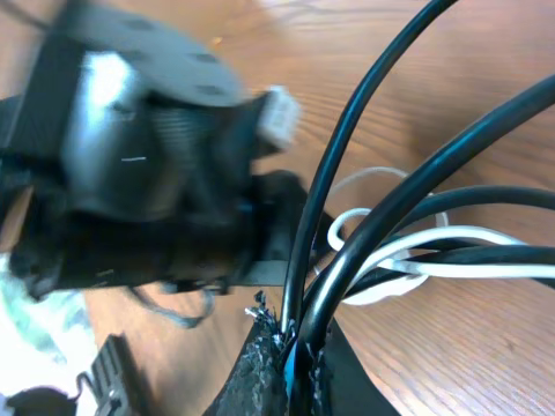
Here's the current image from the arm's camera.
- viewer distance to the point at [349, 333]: 12.4in
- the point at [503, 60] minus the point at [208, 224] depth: 4.8in
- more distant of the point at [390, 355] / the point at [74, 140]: the point at [390, 355]
